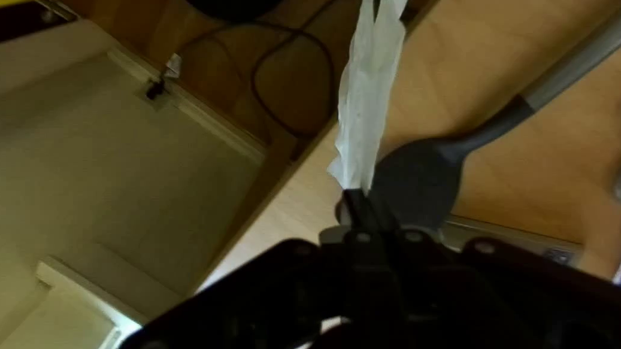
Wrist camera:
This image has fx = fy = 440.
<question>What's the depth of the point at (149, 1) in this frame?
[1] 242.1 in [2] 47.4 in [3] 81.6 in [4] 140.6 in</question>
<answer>2</answer>
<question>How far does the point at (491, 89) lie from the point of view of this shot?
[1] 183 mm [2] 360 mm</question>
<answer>2</answer>
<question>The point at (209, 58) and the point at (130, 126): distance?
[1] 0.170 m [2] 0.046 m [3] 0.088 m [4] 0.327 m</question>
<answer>4</answer>
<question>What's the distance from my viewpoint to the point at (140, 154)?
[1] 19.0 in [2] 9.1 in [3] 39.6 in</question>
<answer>3</answer>
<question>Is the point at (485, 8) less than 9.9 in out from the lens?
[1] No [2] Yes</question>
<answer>1</answer>
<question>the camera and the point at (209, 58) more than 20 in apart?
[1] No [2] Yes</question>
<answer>2</answer>
